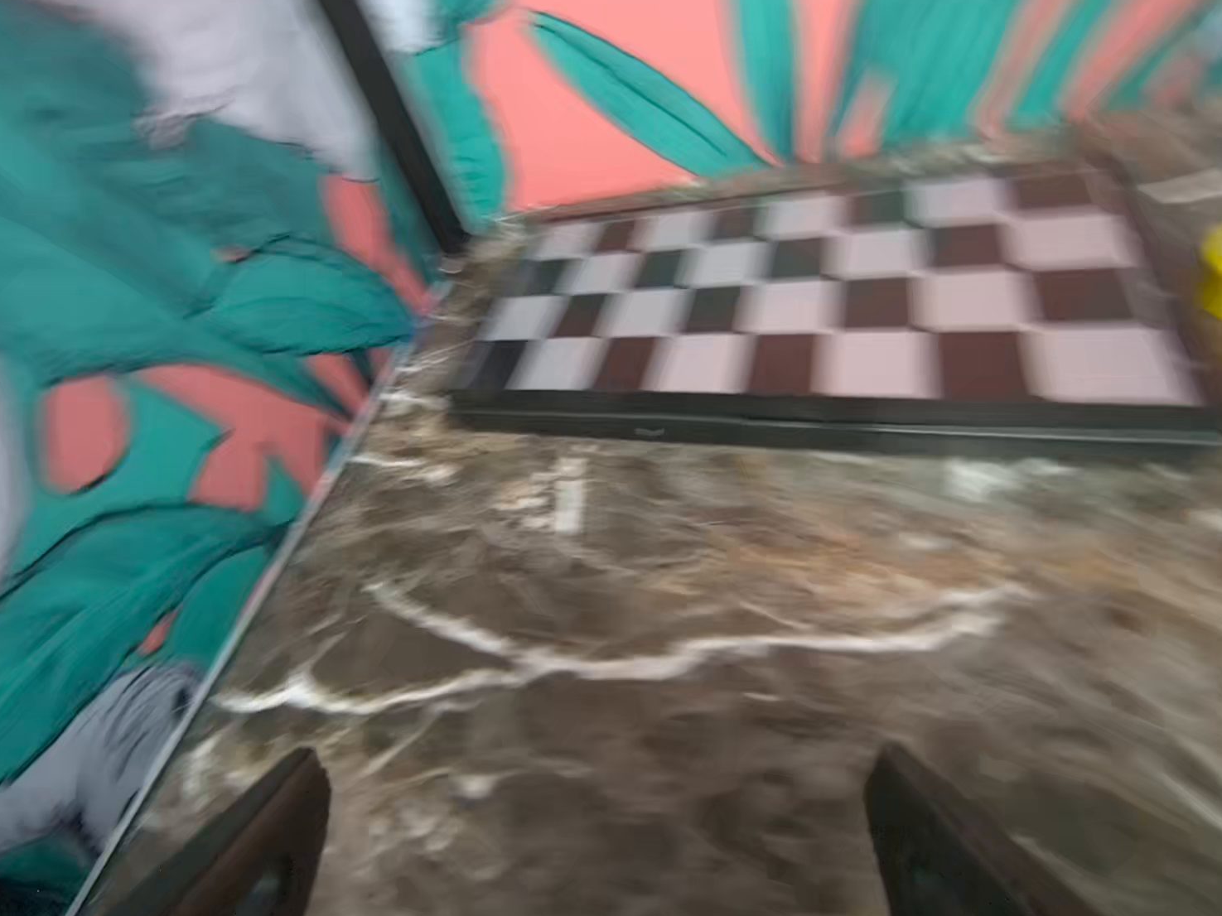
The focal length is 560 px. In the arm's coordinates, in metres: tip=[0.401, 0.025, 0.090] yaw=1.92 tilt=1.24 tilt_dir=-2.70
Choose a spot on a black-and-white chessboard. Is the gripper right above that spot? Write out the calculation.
Black-and-white chessboard: pixel (829, 303)
Going straight down, the gripper lands at: (670, 867)
Error right in the picture ≈ 0.087 m
Error up in the picture ≈ 0.171 m
Picture right, in the arm's axes = (cos(yaw), sin(yaw)) = (cos(1.92), sin(1.92)) = (-0.342, 0.940)
Picture up, in the arm's axes = (-sin(yaw), cos(yaw)) = (-0.940, -0.342)
Move = error right × picture right + error up × picture up = 0.087 × (-0.342, 0.940) + 0.171 × (-0.940, -0.342) = (-0.190, 0.023) m
Target = tip + move = (0.401, 0.025) + (-0.190, 0.023) = (0.211, 0.048) m
Distance to move = √((-0.190)² + 0.023²) = 0.191 m
Lined up (within 0.02 m)? 0.191 ≥ 0.02, so no
